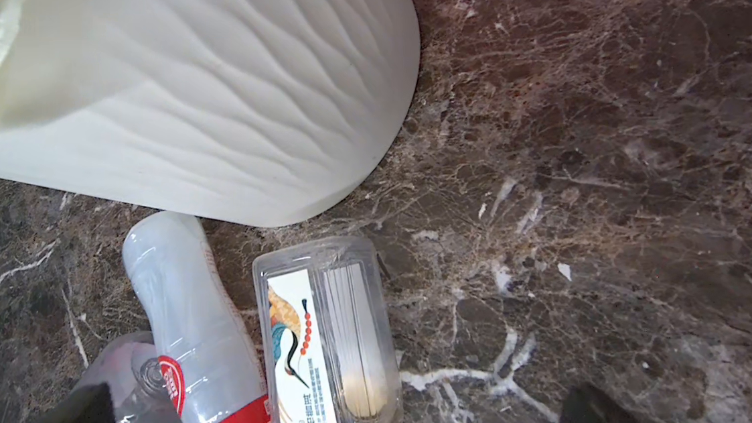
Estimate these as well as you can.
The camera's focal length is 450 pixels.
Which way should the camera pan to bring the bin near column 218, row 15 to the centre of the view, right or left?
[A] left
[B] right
A
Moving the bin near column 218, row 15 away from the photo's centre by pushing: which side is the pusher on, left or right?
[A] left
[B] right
B
